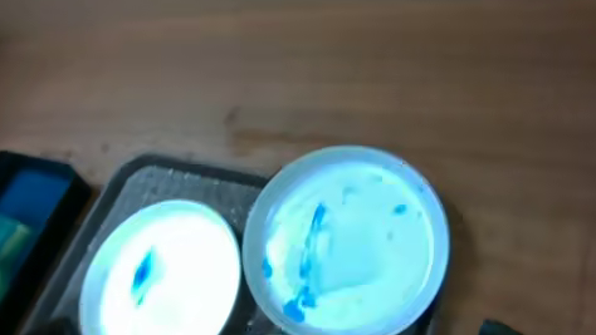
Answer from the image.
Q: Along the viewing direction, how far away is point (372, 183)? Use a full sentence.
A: The distance from the camera to point (372, 183) is 39.4 centimetres.
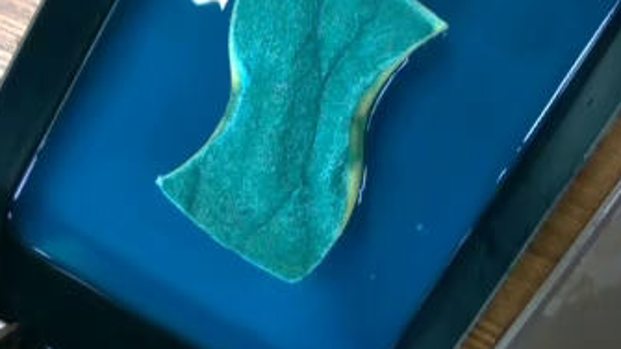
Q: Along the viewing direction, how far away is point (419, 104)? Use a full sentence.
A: The distance from the camera to point (419, 104) is 23.9 centimetres.
